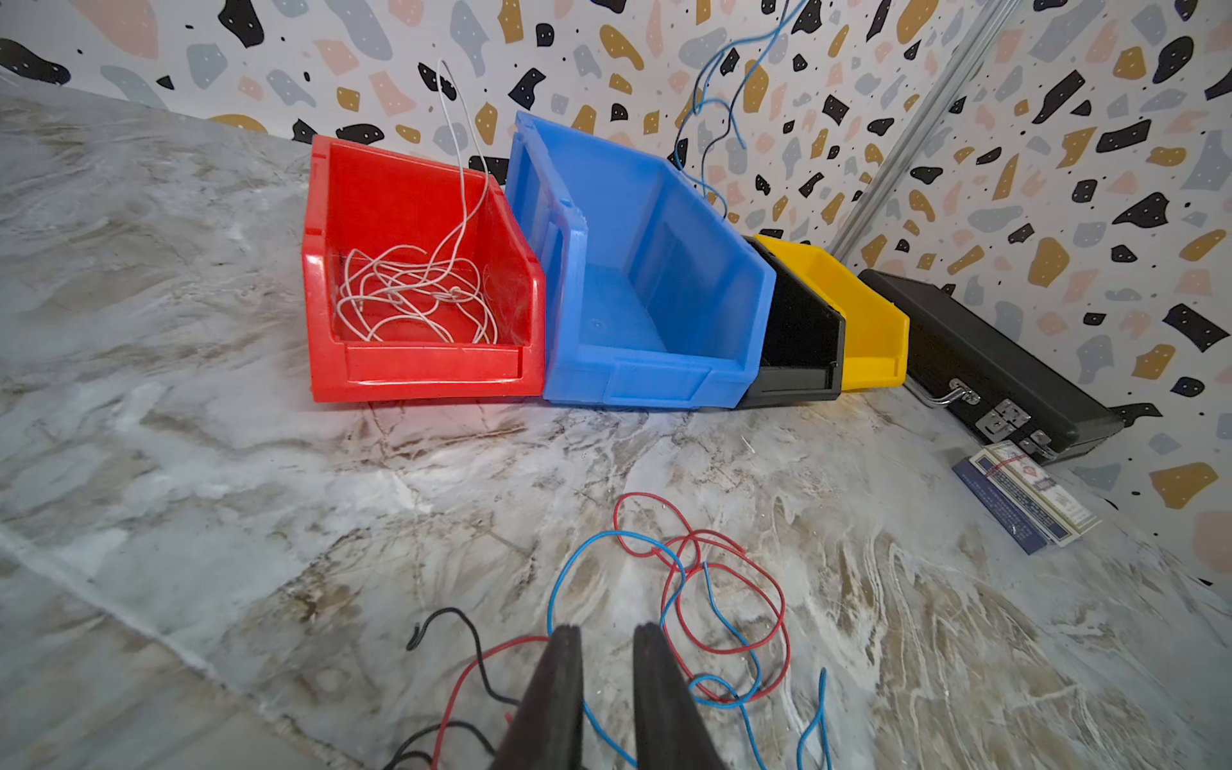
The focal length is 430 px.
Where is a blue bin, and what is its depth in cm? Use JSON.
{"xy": [661, 287], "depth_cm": 40.9}
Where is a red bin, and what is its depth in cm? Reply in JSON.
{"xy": [382, 199], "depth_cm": 31.0}
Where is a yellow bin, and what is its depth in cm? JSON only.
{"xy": [874, 348], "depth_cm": 46.6}
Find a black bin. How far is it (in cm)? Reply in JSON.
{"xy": [806, 327], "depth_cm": 40.4}
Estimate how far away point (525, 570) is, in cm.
21.0
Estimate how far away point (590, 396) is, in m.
0.273
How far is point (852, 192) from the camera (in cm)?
77.5
